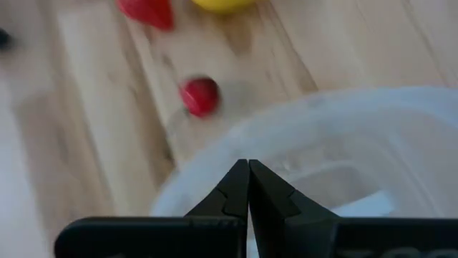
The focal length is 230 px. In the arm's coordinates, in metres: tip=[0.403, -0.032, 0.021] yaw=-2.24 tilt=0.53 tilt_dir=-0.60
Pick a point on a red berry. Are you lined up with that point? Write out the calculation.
Red berry: at (199, 90)
Spot straight below the gripper: (250, 171)
Gap right in the image ≈ -0.028 m
Gap up in the image ≈ 0.045 m
Image right, in the arm's axes = (cos(yaw), sin(yaw)) = (cos(-2.24), sin(-2.24)) = (-0.620, -0.784)
Image up, in the arm's axes = (-sin(yaw), cos(yaw)) = (0.784, -0.620)
Move = gap right · image right + gap up · image up = -0.028 · (-0.620, -0.784) + 0.045 · (0.784, -0.620) = (0.053, -0.006) m
Goal = tip + move = (0.403, -0.032) + (0.053, -0.006) = (0.456, -0.038) m
Distance to move = √(0.053² + (-0.006)²) = 0.053 m
Lined up (within 0.02 m)? 0.053 ≥ 0.02, so no
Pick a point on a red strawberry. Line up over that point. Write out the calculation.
Red strawberry: at (148, 11)
Spot straight below the gripper: (250, 171)
Gap right in the image ≈ -0.060 m
Gap up in the image ≈ 0.095 m
Image right, in the arm's axes = (cos(yaw), sin(yaw)) = (cos(-2.24), sin(-2.24)) = (-0.620, -0.784)
Image up, in the arm's axes = (-sin(yaw), cos(yaw)) = (0.784, -0.620)
Move = gap right · image right + gap up · image up = -0.060 · (-0.620, -0.784) + 0.095 · (0.784, -0.620) = (0.112, -0.012) m
Goal = tip + move = (0.403, -0.032) + (0.112, -0.012) = (0.515, -0.044) m
Distance to move = √(0.112² + (-0.012)²) = 0.113 m
Already lined up (within 0.02 m)? 0.113 ≥ 0.02, so no
